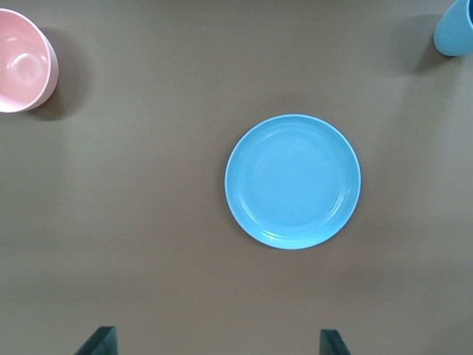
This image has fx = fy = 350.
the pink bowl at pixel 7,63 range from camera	50.9cm
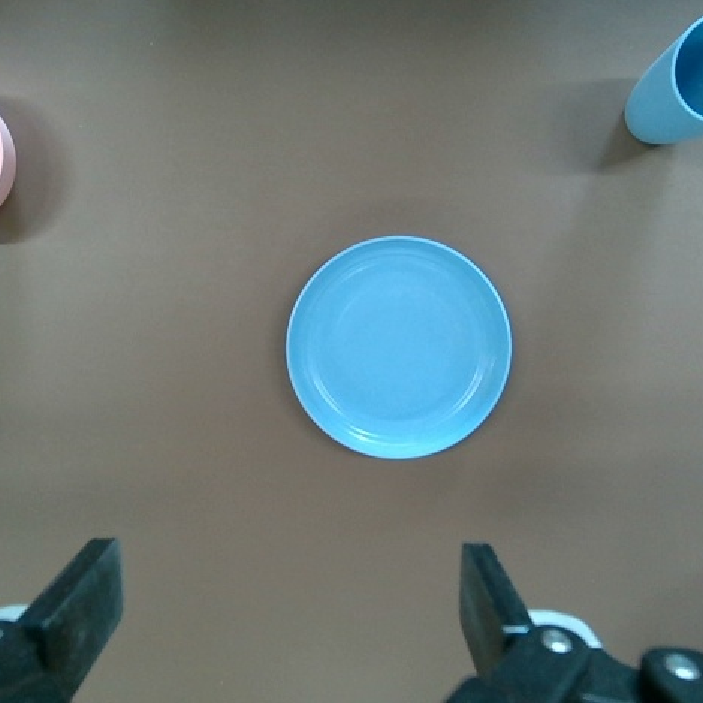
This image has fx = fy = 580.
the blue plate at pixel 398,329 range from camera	53.2cm
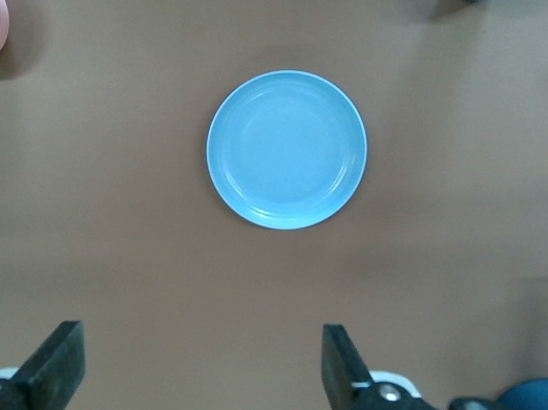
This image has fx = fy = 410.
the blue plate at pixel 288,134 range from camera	52.3cm
